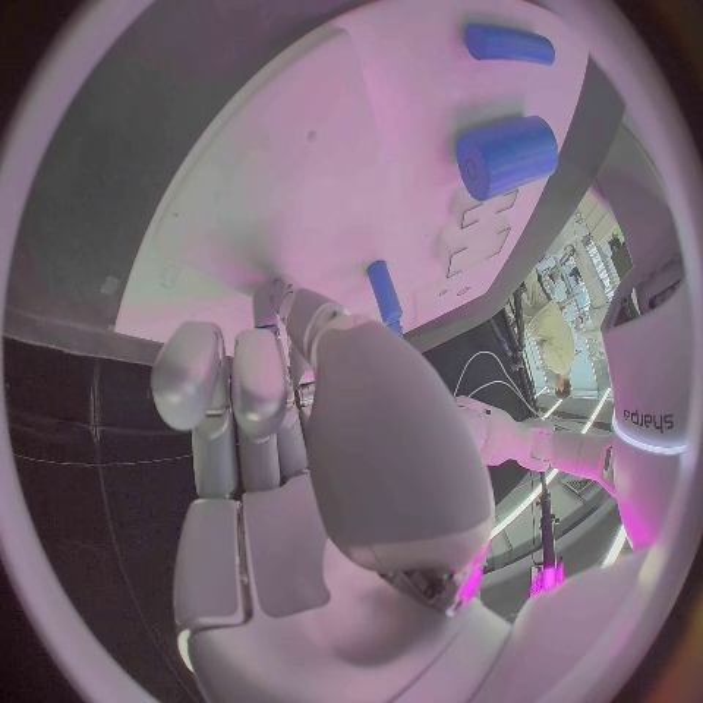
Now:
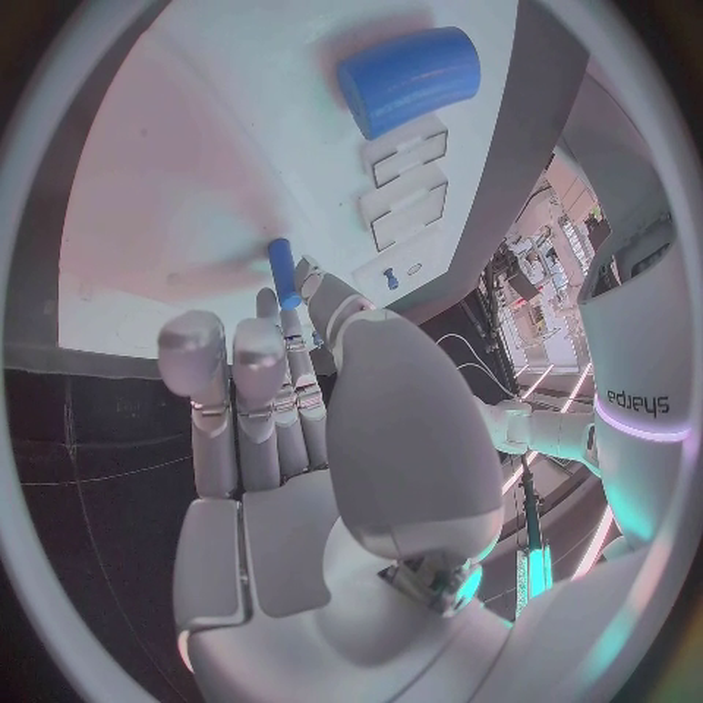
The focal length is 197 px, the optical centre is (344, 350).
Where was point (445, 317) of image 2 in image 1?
[474, 333]
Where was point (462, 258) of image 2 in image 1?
[500, 282]
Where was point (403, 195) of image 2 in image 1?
[477, 236]
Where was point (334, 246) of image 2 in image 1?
[410, 268]
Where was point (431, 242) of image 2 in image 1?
[481, 269]
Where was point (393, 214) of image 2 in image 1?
[468, 250]
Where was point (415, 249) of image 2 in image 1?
[468, 275]
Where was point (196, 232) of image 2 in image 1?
[310, 239]
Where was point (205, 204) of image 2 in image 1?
[327, 217]
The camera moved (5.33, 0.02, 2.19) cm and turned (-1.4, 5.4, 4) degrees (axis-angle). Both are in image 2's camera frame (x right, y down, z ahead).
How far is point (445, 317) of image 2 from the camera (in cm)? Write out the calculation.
In image 1: (474, 333)
Lens distortion: too large to triangulate
Depth: about 70.9 cm
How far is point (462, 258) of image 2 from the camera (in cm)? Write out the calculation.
In image 1: (500, 282)
Lens distortion: too large to triangulate
Depth: about 31.8 cm
